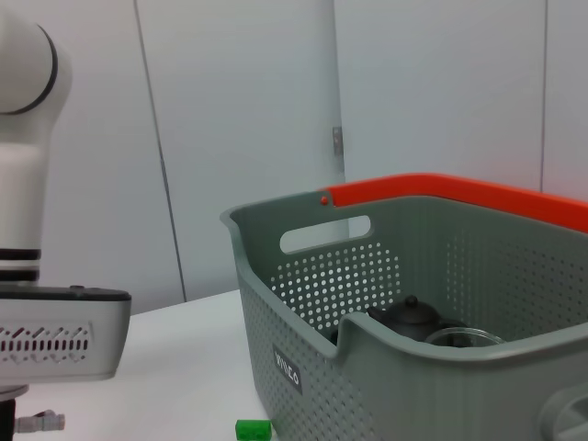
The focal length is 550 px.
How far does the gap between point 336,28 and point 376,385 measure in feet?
1.874

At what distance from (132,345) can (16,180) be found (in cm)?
39.2

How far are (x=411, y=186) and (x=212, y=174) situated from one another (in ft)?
1.004

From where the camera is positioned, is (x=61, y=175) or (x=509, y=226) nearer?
(x=509, y=226)

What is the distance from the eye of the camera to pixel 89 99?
2.333 ft

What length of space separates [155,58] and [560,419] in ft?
2.047

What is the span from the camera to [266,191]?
81.6 cm

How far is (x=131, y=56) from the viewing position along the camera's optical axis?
27.95 inches

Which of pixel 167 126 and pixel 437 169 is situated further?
pixel 167 126

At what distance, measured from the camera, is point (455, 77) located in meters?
0.572

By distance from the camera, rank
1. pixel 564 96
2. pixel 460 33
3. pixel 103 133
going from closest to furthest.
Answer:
pixel 564 96
pixel 460 33
pixel 103 133

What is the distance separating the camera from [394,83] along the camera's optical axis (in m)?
0.662

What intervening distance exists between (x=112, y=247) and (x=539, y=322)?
553 mm

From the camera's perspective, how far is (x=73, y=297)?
32.5cm

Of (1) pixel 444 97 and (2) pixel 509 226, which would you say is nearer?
(2) pixel 509 226

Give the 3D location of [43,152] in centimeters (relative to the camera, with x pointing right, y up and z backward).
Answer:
(-16.9, 4.7, -37.0)

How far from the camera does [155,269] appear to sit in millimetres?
806

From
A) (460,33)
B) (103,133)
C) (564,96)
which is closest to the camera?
(564,96)

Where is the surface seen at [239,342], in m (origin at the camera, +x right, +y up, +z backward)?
(-0.073, -0.144, -0.680)

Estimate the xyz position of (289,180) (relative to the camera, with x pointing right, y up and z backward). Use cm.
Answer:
(-1.4, 6.4, -82.0)

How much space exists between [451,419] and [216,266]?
59.9 centimetres

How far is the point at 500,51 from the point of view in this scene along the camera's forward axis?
1.681ft

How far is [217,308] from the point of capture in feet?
2.566
